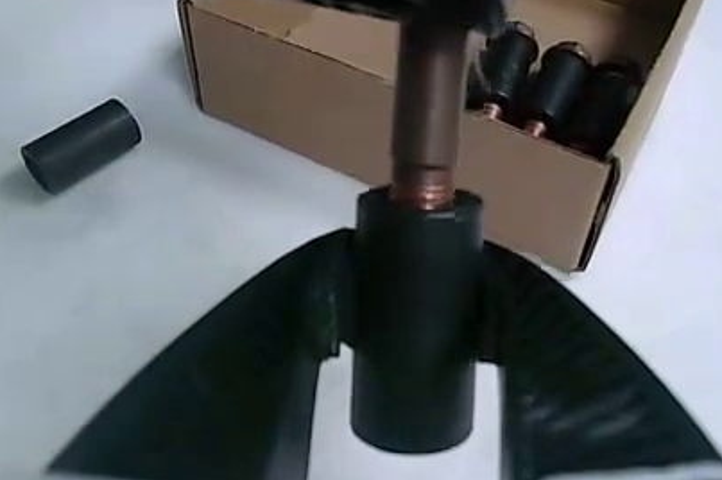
how wide would u say the loose sleeve located at (83, 144) is
Round it. Write numbers in words. Two centimetres.
Measure how far the black sleeve located at (414, 364) and the loose sleeve located at (83, 144) are from each other. Round it. Write numbers in words. Nineteen centimetres.
What depth does the camera see the black sleeve located at (414, 364) at? Round it. Write numbers in words. Thirteen centimetres.
